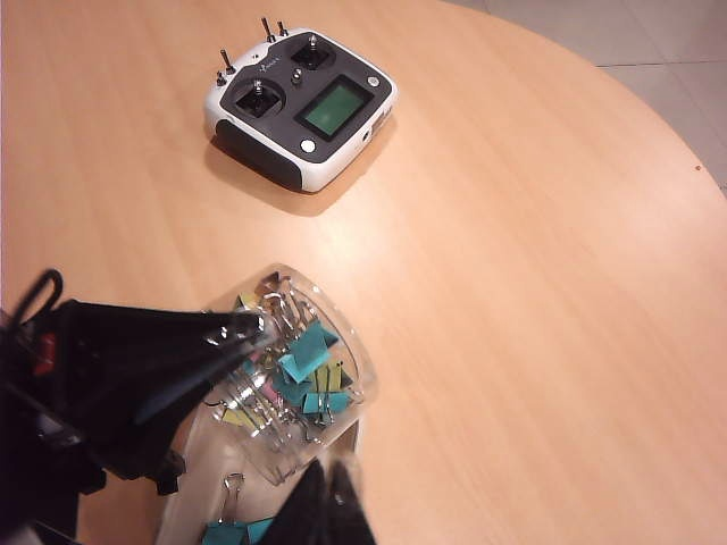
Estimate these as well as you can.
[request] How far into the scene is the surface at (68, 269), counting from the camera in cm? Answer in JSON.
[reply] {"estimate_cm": 45.8}
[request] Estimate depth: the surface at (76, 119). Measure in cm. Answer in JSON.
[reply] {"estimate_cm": 55.2}
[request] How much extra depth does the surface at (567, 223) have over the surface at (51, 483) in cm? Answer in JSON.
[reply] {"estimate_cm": 30.1}
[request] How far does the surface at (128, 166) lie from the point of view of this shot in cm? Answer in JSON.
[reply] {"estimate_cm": 52.4}
